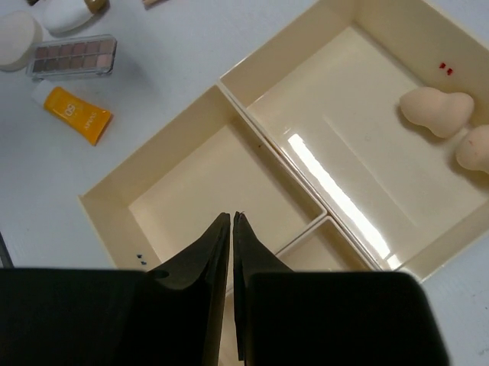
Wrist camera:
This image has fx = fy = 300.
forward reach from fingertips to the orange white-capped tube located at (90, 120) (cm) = 21
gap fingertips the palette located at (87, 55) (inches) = 15
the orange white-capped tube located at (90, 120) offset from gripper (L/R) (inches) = left 7
